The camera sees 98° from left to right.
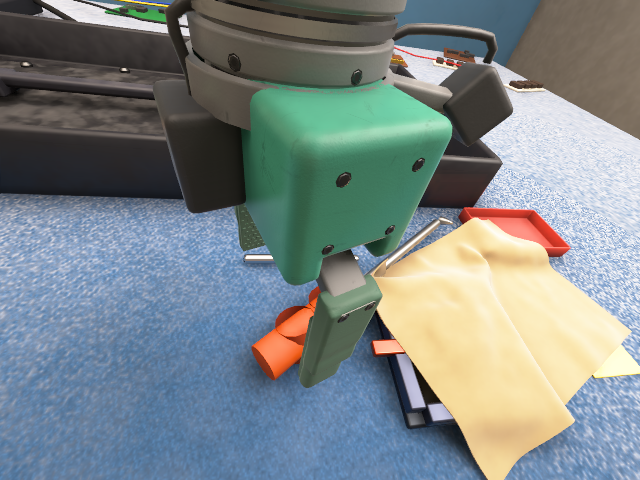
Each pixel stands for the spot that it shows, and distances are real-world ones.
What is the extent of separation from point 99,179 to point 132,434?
29.4 cm

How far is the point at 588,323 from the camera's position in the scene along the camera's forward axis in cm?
32.9

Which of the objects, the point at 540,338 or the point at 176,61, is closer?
the point at 540,338

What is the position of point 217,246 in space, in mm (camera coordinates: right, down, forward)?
(-124, 8, 336)

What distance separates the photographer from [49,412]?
206 millimetres

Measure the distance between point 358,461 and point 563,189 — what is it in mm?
637

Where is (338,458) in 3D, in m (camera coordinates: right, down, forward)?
(0.014, 0.165, 0.210)

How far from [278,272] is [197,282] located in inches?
3.43

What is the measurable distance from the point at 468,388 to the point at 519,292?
181 millimetres

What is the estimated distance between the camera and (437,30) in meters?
0.097

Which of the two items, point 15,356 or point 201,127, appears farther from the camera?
point 15,356

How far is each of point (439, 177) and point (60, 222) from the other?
49.2 cm

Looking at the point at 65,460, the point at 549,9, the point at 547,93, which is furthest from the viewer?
the point at 549,9

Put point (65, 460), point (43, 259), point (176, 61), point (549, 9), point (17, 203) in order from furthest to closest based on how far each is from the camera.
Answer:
point (549, 9) > point (176, 61) > point (17, 203) > point (43, 259) > point (65, 460)

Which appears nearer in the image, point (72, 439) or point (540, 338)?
point (72, 439)

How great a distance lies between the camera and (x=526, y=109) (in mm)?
907

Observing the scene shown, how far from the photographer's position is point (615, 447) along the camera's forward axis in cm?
24.2

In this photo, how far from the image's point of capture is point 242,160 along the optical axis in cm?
9.5

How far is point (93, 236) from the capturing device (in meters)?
0.321

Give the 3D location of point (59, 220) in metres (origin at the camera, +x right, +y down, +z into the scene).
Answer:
(-0.310, -0.023, 0.330)

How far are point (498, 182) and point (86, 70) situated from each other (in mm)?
884

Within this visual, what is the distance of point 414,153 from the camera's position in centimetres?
7.1

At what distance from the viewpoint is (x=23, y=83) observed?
0.452m
